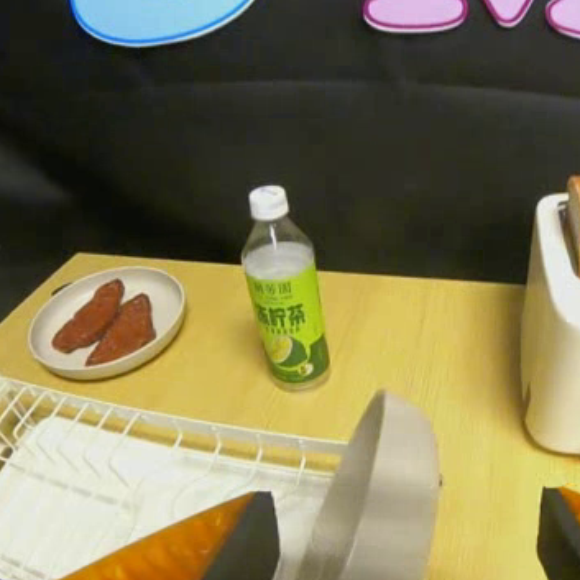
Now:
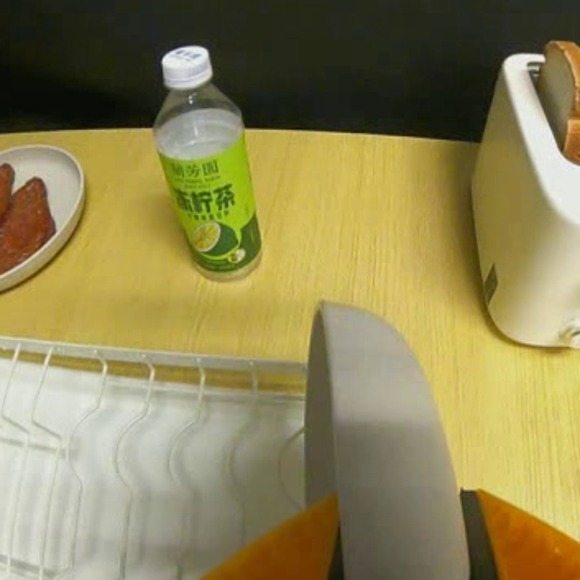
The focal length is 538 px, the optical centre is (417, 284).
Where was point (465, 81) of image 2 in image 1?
[515, 231]
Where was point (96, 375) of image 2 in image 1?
[169, 446]
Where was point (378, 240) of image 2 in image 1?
[435, 364]
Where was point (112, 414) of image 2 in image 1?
[176, 480]
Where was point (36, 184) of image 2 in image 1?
[143, 299]
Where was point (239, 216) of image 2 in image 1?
[308, 333]
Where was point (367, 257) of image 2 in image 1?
[423, 377]
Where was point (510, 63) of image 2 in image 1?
[542, 204]
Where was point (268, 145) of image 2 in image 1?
[342, 286]
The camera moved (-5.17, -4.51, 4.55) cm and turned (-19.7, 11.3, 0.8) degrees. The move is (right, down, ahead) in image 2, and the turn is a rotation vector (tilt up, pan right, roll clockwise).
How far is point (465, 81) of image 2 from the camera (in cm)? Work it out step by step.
Match in image 1: (515, 231)
Lens distortion: too large to triangulate
Estimated depth ≈ 56.8 cm
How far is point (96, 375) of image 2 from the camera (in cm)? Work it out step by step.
Match in image 1: (169, 446)
Lens distortion: too large to triangulate
Estimated depth ≈ 34.0 cm
